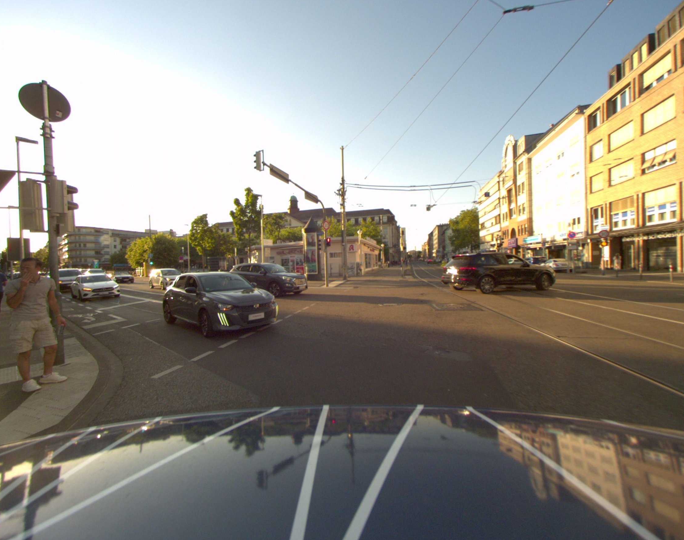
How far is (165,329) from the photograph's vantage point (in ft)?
25.0

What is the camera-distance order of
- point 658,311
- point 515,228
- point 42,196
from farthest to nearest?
point 515,228 → point 658,311 → point 42,196

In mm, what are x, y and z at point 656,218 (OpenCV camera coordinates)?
(23867, -3942, 22814)

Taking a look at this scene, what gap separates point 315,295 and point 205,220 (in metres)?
21.1

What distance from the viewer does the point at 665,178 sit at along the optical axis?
2160 centimetres

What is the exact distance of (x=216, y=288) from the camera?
7503 millimetres

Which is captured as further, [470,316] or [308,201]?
[308,201]

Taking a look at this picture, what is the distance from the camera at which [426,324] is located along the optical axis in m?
7.27

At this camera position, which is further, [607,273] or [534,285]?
[607,273]

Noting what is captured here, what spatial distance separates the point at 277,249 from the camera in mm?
35607

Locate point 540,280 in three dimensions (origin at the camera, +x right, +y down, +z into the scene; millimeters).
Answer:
(8098, 442, 12068)

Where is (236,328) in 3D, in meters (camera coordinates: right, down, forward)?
(-2.27, 1.25, 5.81)

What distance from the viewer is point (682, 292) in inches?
493

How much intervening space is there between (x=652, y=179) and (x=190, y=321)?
32535 mm

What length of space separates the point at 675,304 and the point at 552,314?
4.74 m

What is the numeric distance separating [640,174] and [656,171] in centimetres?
165

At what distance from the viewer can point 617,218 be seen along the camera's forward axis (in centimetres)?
2691

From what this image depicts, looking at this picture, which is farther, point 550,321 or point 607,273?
point 607,273

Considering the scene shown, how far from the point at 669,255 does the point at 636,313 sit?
21270mm

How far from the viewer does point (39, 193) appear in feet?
13.8

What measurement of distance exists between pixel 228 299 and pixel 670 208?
3075 centimetres

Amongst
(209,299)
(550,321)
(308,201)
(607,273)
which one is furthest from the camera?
(607,273)

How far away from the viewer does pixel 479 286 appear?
1151 centimetres
